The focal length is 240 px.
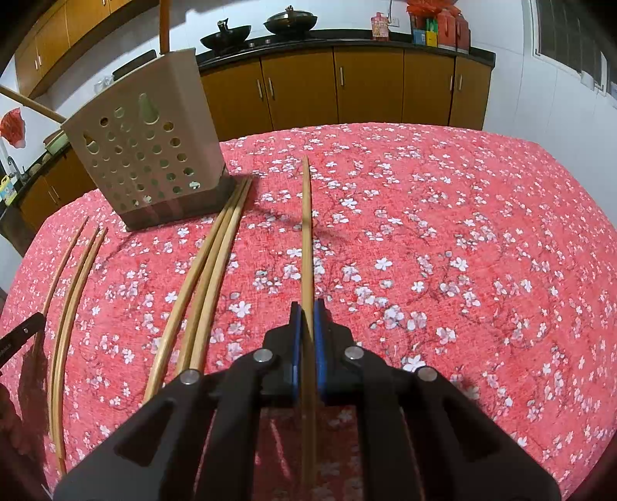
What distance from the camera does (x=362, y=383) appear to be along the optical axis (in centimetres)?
6.2

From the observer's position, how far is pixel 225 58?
85.6 cm

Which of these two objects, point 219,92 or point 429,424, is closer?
point 429,424

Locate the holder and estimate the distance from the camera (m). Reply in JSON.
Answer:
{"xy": [150, 153], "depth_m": 0.147}

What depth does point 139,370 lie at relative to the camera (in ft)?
0.363

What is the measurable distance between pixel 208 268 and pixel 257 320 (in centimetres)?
5.4

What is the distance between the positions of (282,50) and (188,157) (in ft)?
3.864

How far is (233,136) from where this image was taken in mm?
1203

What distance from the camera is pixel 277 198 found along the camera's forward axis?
203 mm

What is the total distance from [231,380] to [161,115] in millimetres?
171

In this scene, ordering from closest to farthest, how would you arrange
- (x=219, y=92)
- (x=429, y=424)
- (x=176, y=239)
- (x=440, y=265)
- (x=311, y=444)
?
(x=429, y=424), (x=311, y=444), (x=440, y=265), (x=176, y=239), (x=219, y=92)

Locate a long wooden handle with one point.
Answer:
(30,102)

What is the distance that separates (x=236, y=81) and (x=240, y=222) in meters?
1.198

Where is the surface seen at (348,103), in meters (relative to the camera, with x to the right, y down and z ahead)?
(0.235, -0.842, 1.151)

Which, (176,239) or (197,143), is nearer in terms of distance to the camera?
(197,143)

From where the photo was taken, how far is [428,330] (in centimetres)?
11.4

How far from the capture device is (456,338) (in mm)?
108

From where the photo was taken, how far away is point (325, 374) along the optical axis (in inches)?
2.64

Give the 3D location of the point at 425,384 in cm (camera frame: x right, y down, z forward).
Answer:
(3.7, 4.1, 5.8)
